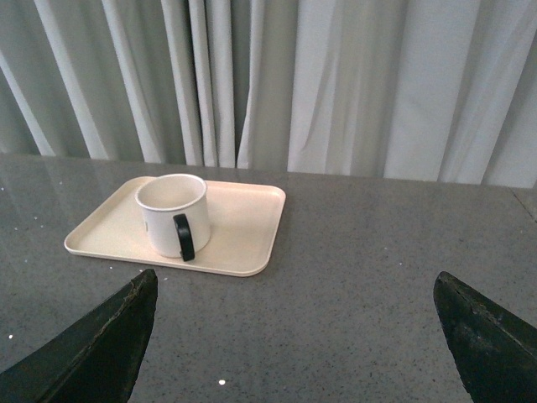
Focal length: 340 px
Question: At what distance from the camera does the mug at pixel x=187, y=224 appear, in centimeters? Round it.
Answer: 41

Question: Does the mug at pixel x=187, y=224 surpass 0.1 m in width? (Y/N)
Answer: N

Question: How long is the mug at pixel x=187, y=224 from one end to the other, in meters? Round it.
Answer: 0.12

